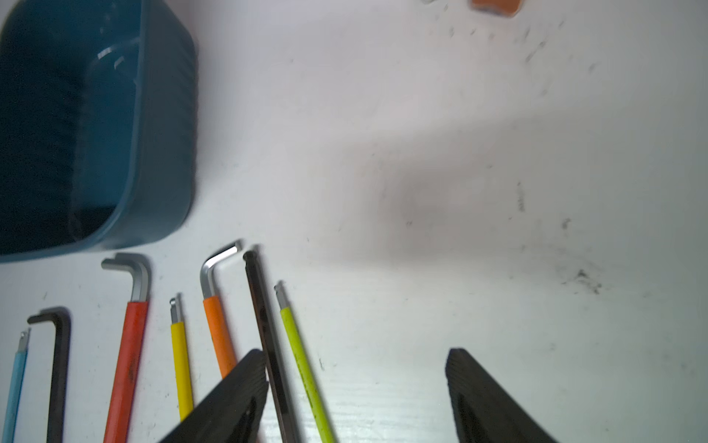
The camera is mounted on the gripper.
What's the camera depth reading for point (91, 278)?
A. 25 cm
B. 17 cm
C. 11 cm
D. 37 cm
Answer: A
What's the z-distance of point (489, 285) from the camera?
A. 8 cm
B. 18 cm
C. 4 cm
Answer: B
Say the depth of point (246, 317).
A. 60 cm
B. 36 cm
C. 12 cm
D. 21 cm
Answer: D
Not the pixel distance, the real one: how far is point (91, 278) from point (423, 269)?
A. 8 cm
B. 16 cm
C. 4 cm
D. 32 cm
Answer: D
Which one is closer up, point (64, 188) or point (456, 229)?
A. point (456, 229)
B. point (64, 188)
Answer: A
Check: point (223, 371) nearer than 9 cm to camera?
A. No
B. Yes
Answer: A
